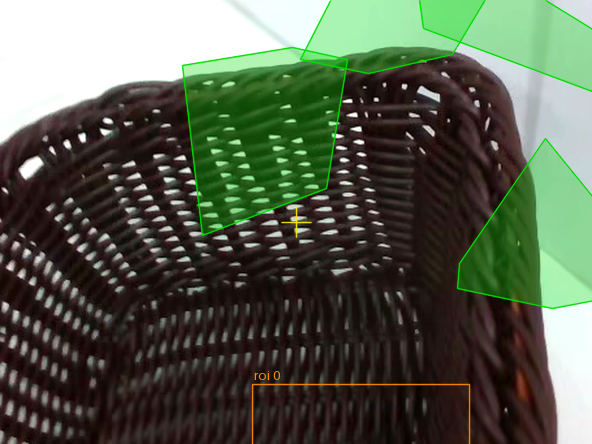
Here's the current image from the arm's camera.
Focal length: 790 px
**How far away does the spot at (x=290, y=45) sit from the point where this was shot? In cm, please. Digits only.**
54.1

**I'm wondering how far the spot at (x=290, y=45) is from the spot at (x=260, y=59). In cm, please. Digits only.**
2.3

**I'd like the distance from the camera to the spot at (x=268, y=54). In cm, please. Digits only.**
54.2

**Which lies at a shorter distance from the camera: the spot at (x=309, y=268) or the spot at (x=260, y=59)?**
spot at (x=309, y=268)

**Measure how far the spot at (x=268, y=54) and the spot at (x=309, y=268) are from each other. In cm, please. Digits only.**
19.6

